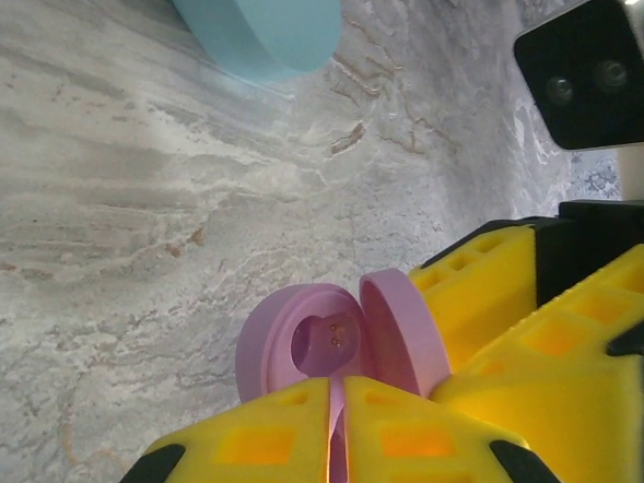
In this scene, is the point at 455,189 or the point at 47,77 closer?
the point at 47,77

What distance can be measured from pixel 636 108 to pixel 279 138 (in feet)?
0.335

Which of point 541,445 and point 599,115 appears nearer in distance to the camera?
point 541,445

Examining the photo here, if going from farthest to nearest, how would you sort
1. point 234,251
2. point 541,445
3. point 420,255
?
point 420,255, point 234,251, point 541,445

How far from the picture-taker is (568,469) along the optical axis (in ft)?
0.248

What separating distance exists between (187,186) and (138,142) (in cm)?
1.7

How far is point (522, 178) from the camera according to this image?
0.358 metres

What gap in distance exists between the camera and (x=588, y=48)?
4.47 inches

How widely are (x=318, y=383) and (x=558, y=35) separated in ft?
0.375

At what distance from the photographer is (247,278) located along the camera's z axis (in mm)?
132

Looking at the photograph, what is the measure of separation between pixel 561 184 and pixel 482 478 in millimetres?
506

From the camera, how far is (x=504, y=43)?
0.304 meters

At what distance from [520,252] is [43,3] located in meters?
0.138

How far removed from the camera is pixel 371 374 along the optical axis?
11.3 cm

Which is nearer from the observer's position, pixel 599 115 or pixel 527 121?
pixel 599 115

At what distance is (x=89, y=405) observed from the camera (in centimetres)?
9.8

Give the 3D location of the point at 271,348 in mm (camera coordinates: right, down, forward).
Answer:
(-11, 24, 98)

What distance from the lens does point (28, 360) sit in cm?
8.8

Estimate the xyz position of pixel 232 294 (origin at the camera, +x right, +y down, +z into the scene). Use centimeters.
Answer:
(-2.7, 1.6, 12.8)

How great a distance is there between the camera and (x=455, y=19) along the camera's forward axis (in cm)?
23.8

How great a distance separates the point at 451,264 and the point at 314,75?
0.080 meters

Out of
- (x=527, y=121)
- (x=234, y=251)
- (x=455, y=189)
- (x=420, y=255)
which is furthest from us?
(x=527, y=121)

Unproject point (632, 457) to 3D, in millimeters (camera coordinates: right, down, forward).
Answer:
(52, 36, 71)
